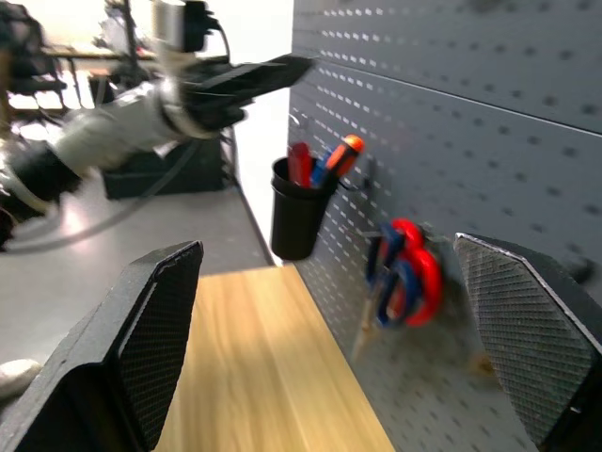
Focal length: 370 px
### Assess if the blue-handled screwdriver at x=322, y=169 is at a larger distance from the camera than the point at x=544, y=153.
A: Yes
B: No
A: Yes

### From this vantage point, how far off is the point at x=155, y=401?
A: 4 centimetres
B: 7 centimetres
B: 7 centimetres

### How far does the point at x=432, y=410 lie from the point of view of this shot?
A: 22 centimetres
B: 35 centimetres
B: 35 centimetres

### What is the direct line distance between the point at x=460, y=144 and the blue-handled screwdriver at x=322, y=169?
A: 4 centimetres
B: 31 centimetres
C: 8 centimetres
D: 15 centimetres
D: 15 centimetres

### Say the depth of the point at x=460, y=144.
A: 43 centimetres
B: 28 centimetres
B: 28 centimetres

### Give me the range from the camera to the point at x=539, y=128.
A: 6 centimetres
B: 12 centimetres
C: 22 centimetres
C: 22 centimetres

